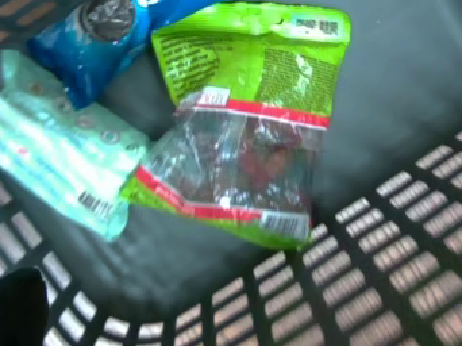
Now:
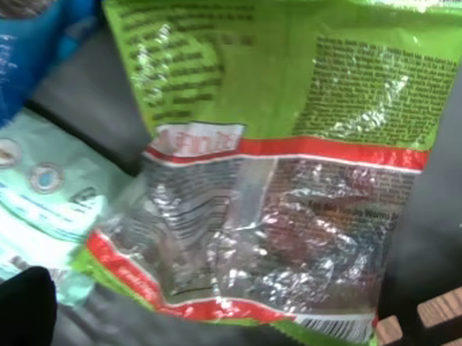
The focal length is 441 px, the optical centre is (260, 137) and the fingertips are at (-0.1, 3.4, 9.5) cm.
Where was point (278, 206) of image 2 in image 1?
[248, 146]
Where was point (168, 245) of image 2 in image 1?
[187, 167]
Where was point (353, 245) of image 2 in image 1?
[292, 170]
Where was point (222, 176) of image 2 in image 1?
[218, 123]
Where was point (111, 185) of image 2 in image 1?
[146, 143]
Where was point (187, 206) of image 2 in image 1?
[199, 139]
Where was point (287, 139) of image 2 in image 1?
[252, 103]
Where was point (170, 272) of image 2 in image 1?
[188, 186]
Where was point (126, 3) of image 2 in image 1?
[164, 35]
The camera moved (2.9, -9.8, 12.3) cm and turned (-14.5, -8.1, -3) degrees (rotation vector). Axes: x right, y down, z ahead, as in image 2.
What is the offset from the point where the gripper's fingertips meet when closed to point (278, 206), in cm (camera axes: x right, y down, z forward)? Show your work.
Match in image 1: (248, 146)
Lens distortion: small
Without the rotation = (248, 146) rotated by (14.5, 8.1, 3) degrees = (314, 33)
Parallax in y = 33 - 206 = -173 px
Pixels from centre = 33 - 137 = -104 px
Depth = (focal length * move down - pixels from centre * move ahead) / parallax = (441 * (-9.8) - (-104) * 12.3) / (-173) = (-4321.8 - (-1279.2)) / (-173) = -3042.6 / (-173) = 17.6 cm
Right of the camera = (x - centre x) * depth / focal length = (278 - 260) * 17.6 / 441 = 0.7 cm
Down from the camera = (y - centre y) * depth / focal length = (206 - 137) * 17.6 / 441 = 2.8 cm
From the fingertips = (right, down, depth) - fingertips = (0.7, 2.8, 17.6) - (-0.1, 3.4, 9.5) = (0.8, -0.6, 8.1) cm
Between the fingers? no
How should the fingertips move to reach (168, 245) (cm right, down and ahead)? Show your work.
Match in image 1: (187, 167)
Lens distortion: small
Without the rotation = (187, 167) rotated by (14.5, 8.1, 3) degrees = (251, 52)
Parallax in y = 52 - 245 = -193 px
Pixels from centre = 52 - 137 = -85 px
Depth = (focal length * move down - pixels from centre * move ahead) / parallax = (441 * (-9.8) - (-85) * 12.3) / (-193) = (-4321.8 - (-1045.5)) / (-193) = -3276.3 / (-193) = 17.0 cm
Right of the camera = (x - centre x) * depth / focal length = (168 - 260) * 17.0 / 441 = -3.5 cm
Down from the camera = (y - centre y) * depth / focal length = (245 - 137) * 17.0 / 441 = 4.2 cm
From the fingertips = (right, down, depth) - fingertips = (-3.5, 4.2, 17.0) - (-0.1, 3.4, 9.5) = (-3.4, 0.8, 7.5) cm
Between the fingers? no
